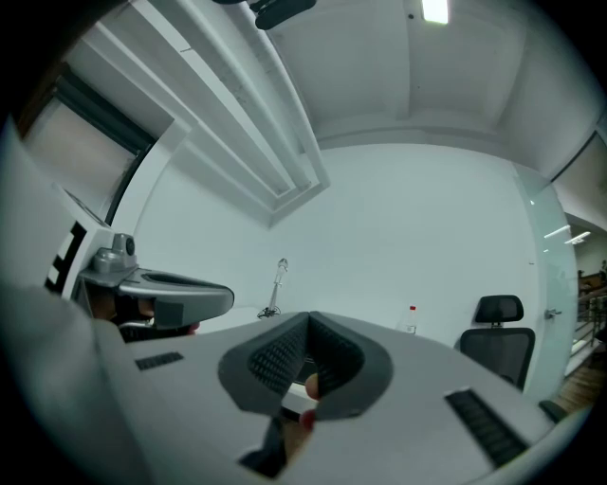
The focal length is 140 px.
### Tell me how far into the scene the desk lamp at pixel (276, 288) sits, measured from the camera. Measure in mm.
I'd say 922 millimeters.

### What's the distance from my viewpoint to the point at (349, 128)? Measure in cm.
About 162.8 centimeters from the camera.

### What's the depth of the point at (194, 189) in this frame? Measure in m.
I'd estimate 0.697 meters.

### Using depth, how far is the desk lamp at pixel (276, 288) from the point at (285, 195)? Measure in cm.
roughly 91.2 centimeters

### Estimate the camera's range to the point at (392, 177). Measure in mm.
Estimated at 1029 millimeters.

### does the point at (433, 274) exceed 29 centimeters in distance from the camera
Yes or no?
Yes

